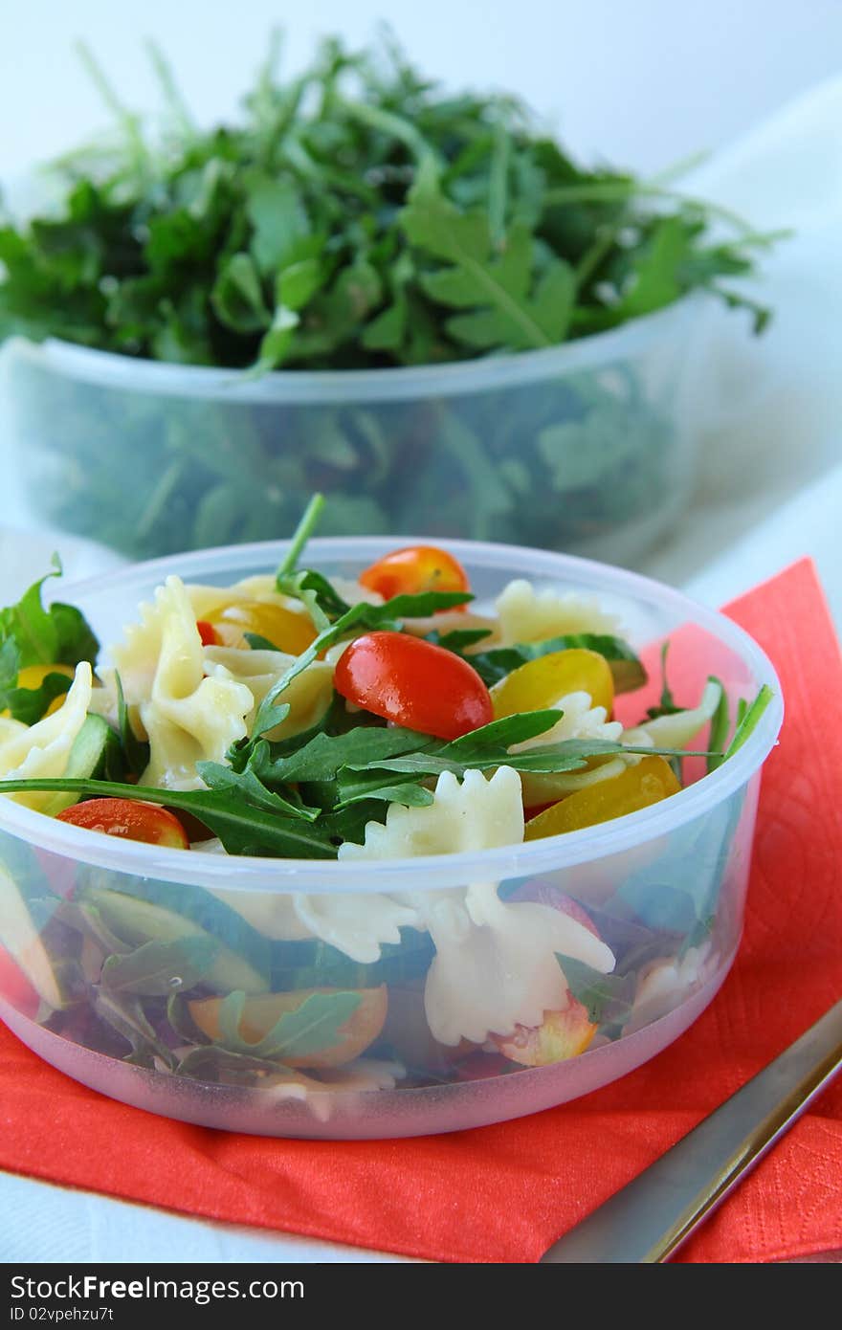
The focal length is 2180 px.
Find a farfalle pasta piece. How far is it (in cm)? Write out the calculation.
Pixel: (475, 918)
Edge pixels: (438, 783), (520, 1024)
Span in pixels = sqrt((520 - 438)^2 + (1024 - 783)^2) = 255 px
Actual span ≈ 4.2 cm
Distance from the camera = focal length * actual span / span in pixels = 2180 * 4.2 / 255 = 35.9 cm
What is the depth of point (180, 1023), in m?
0.367
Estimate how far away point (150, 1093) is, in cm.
37.5
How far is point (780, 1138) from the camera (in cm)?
36.7
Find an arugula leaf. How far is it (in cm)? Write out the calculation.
Pixel: (346, 628)
Edge pixels: (239, 750), (460, 590)
Span in pixels = sqrt((460 - 239)^2 + (750 - 590)^2) = 273 px
Actual span ≈ 5.3 cm
Distance from the camera = focal length * actual span / span in pixels = 2180 * 5.3 / 273 = 42.3 cm
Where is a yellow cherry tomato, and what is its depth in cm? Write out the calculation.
Pixel: (607, 800)
Edge pixels: (524, 832), (675, 773)
Span in pixels = sqrt((675 - 524)^2 + (832 - 773)^2) = 162 px
Actual span ≈ 2.8 cm
Distance from the camera = focal length * actual span / span in pixels = 2180 * 2.8 / 162 = 37.7 cm
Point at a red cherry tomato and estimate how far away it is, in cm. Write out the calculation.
Pixel: (414, 684)
Edge pixels: (340, 657), (493, 713)
Span in pixels = sqrt((493 - 340)^2 + (713 - 657)^2) = 163 px
Actual span ≈ 2.9 cm
Distance from the camera = focal length * actual span / span in pixels = 2180 * 2.9 / 163 = 38.8 cm
